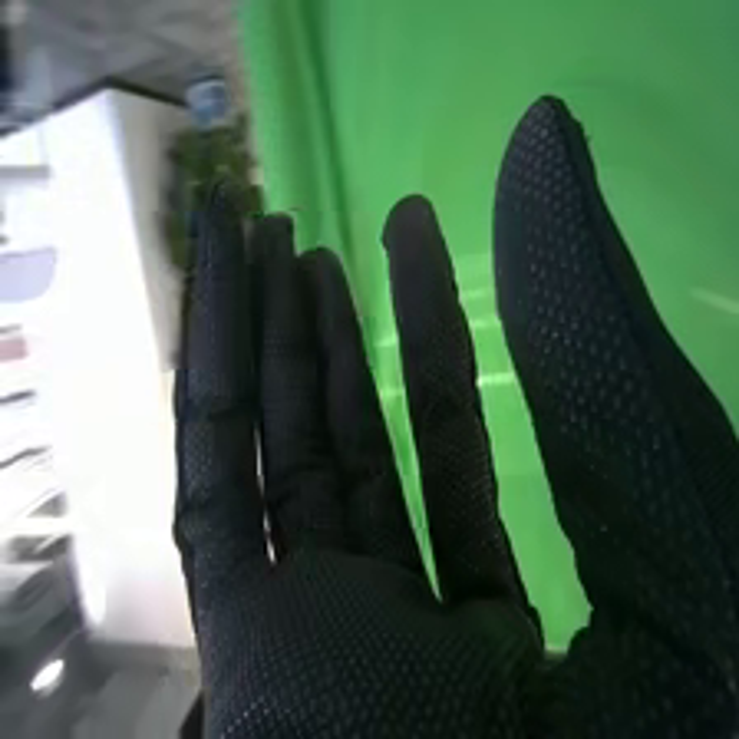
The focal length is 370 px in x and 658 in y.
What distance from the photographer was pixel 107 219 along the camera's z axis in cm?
242.9

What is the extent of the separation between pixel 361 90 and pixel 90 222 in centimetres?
221.9

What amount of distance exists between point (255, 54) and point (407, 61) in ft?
1.609

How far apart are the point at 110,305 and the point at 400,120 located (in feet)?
7.625

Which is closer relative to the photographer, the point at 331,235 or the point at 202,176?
the point at 331,235

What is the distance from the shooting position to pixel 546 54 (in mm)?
1053

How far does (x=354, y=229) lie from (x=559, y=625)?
1045 mm

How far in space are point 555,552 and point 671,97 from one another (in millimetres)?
819

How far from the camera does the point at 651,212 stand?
1.014 m

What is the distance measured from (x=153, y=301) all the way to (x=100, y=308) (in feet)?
1.162

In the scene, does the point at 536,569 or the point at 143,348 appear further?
the point at 143,348

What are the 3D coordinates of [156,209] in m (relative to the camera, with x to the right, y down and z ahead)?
(-1.493, -0.612, 2.555)

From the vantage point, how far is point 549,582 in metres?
1.275

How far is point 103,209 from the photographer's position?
2.419 meters

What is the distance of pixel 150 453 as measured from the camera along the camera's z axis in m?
2.626

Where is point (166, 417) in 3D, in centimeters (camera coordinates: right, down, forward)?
(-143.2, 19.6, 257.2)

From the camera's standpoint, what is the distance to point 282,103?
1211mm

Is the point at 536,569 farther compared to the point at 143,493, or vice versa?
the point at 143,493

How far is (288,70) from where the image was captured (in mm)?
1200

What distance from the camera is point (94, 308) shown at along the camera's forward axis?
2539mm

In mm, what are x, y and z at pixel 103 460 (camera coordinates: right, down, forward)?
(-1966, 383, 2698)
